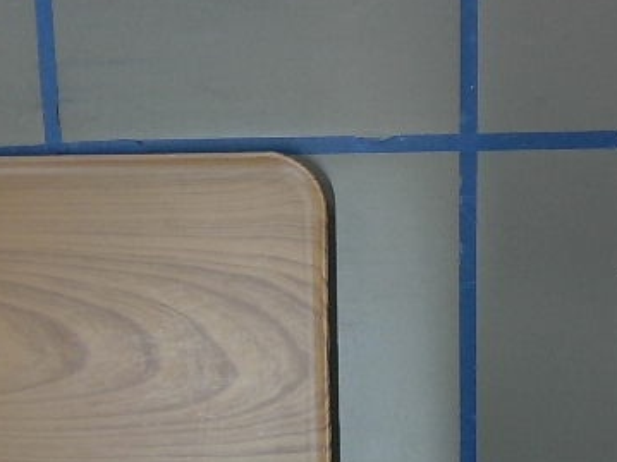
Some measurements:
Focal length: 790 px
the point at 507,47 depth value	44.2 centimetres
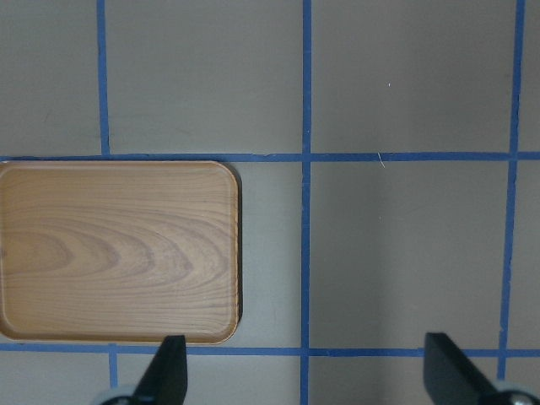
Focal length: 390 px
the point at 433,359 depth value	14.0 centimetres
